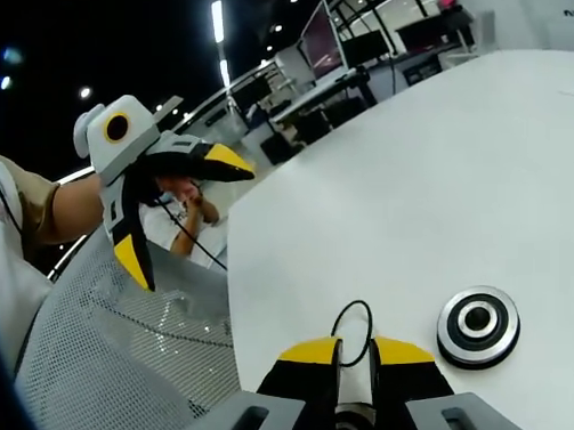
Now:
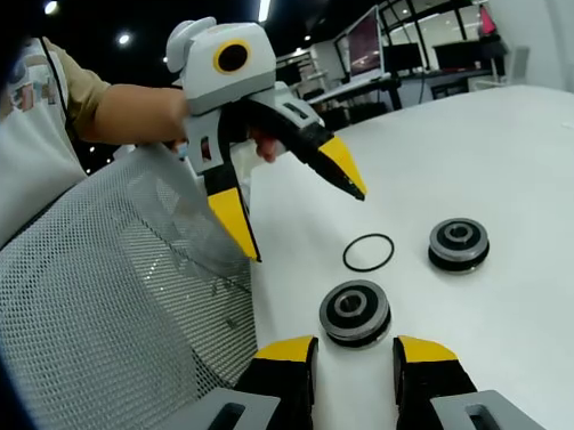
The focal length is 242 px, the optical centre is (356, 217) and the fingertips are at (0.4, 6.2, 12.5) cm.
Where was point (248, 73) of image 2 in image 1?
[134, 135]
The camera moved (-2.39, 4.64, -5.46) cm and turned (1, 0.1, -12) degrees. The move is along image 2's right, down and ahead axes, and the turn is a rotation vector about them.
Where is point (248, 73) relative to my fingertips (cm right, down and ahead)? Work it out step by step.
In image 1: (134, 135)
Lens distortion: too large to triangulate
Depth by eye ~ 14.4 cm
Right of the camera ~ -8.0 cm
Down from the camera ~ -10.7 cm
Offset = (right, down, depth) - fingertips = (-8.0, -10.7, 14.4) - (0.4, 6.2, 12.5) = (-8.4, -16.9, 1.9) cm
If I closed now, would that point be between the fingertips? no
